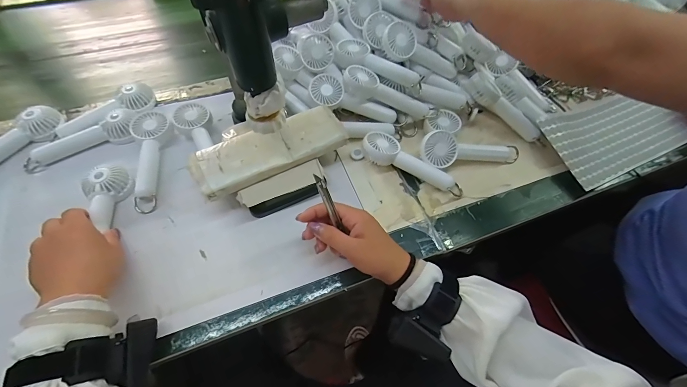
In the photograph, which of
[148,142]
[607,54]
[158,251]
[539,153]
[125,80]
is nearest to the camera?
[607,54]

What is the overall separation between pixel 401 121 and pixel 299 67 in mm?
197

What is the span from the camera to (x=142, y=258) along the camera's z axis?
38.8cm

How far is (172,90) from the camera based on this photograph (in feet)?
1.81

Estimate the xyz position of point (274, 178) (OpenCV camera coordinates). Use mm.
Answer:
(-97, -21, 426)

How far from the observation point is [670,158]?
1.717ft

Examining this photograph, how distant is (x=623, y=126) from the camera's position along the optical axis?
0.61m

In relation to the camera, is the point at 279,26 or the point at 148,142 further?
the point at 148,142

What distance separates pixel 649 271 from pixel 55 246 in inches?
30.85

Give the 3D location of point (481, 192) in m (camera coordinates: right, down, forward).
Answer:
(0.212, -0.002, 0.467)

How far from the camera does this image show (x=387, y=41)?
0.48m

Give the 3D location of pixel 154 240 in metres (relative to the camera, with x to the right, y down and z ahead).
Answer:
(-0.251, 0.062, 0.403)

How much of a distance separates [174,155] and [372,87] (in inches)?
12.79

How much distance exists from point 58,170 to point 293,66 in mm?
387

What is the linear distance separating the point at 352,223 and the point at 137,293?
0.891 ft

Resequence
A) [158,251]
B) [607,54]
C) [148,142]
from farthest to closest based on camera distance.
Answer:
[148,142] > [158,251] > [607,54]

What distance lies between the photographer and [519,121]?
1.687 ft

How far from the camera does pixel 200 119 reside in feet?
1.58

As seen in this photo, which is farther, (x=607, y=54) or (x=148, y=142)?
(x=148, y=142)

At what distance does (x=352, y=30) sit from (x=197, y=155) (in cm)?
36.0

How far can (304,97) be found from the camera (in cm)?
53.1

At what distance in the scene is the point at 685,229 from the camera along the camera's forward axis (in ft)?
1.39

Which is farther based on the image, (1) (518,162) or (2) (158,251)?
(1) (518,162)
